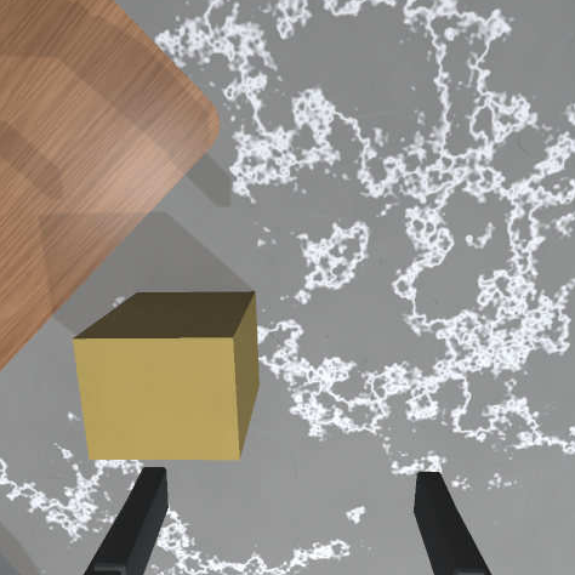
Prompt: Which one is deeper in the image, the block at (170,376) or the spot at pixel (249,182)?
Response: The spot at pixel (249,182) is more distant.

Prompt: Does the spot at pixel (459,290) fall at a range of less than 200 mm from the camera? Reply YES or NO.
Response: NO

Prompt: What's the distance from my viewpoint to the spot at pixel (163,325)? Measure in mm.
Response: The camera is 221 mm from the spot at pixel (163,325).

Prompt: Measure the block at (170,376) to the spot at pixel (451,431), straight line. Measure in mm.
Response: roughly 169 mm

Prompt: The spot at pixel (451,431) or the spot at pixel (182,313): which one is farther away from the camera?
Response: The spot at pixel (451,431) is farther.

Prompt: Guess how far the spot at pixel (248,189) is from the lens. Measure in mm.
Response: Its depth is about 263 mm.

Prompt: What's the length of the vector from the spot at pixel (163,325) to the spot at pixel (459,290)? Measure in mm.
Response: Straight line: 153 mm.

Prompt: Camera distance of the spot at pixel (199,114)? Measure in mm.
Response: 255 mm, roughly.

